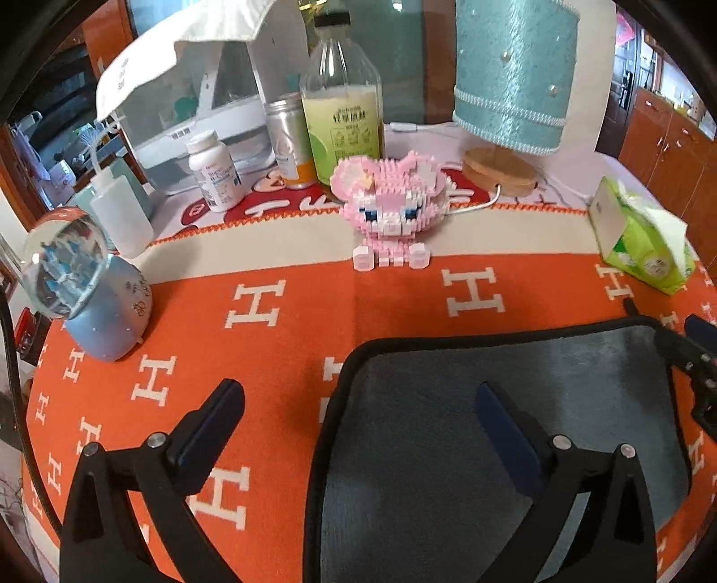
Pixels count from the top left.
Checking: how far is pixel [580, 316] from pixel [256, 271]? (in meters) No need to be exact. 0.29 meters
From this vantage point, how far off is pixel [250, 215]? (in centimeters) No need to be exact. 29 centimeters
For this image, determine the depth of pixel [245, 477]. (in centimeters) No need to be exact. 14 centimeters
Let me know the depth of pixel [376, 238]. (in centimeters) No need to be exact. 22 centimeters
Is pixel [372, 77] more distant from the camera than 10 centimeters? yes
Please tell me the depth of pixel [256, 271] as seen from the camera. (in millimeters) 237 millimeters
